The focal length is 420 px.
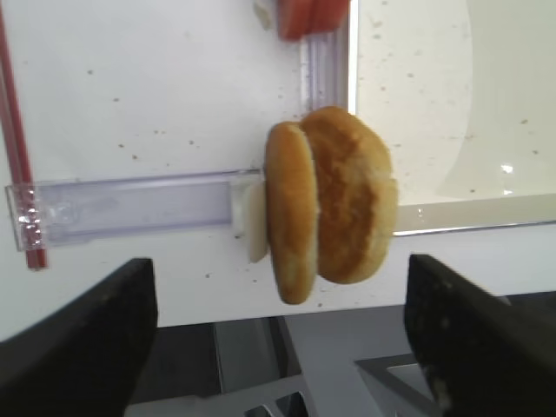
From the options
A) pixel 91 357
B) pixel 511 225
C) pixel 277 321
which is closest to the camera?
pixel 91 357

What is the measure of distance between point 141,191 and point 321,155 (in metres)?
0.11

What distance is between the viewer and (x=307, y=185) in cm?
16.8

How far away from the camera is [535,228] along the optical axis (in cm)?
27.9

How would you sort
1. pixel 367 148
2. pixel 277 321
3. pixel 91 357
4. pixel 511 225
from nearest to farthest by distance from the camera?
pixel 91 357 → pixel 367 148 → pixel 511 225 → pixel 277 321

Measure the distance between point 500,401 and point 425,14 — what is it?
0.21 m

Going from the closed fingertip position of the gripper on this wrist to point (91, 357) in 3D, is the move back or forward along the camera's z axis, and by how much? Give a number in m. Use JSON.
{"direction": "back", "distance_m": 0.038}

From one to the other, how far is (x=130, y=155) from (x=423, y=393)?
0.36 metres

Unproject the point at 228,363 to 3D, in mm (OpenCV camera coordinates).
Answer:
(-79, 275, 674)

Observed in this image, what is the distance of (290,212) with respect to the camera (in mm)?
168

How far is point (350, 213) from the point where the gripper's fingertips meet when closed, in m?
0.08

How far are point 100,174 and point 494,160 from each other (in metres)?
0.24

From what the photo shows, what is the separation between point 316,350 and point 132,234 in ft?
1.12

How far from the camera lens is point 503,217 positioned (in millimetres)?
255

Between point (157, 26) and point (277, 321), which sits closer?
point (157, 26)

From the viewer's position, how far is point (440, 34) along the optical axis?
240 millimetres

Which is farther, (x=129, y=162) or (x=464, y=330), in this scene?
(x=129, y=162)

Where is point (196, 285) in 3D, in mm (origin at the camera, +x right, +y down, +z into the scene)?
(-52, 61, 268)

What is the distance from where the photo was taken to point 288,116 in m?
0.25

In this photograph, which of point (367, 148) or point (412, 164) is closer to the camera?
point (367, 148)

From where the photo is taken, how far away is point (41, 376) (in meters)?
0.07

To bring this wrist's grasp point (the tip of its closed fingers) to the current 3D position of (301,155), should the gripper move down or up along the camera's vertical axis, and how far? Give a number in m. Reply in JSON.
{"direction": "up", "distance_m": 0.042}

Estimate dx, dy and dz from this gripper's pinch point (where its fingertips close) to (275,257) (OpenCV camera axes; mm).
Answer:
(-2, 2, 65)

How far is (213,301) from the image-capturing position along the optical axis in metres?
0.27

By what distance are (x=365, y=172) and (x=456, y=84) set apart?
110mm

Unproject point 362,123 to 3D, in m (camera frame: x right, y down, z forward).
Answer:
(0.038, -0.029, 0.193)

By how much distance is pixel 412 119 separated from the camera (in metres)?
0.25
